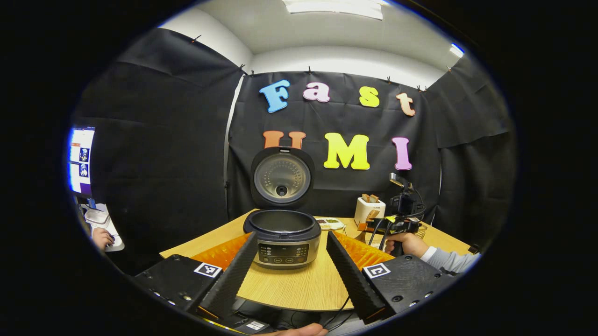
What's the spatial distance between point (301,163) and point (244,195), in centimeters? Somewhere around 79.7 centimeters.
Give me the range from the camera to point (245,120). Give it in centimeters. It's roughly 110.9 centimeters from the lens.
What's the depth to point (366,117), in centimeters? Estimated at 105.2 centimeters.
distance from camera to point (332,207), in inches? 40.4 inches, roughly.
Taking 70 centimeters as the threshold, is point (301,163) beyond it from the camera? no
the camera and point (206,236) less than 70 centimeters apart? yes
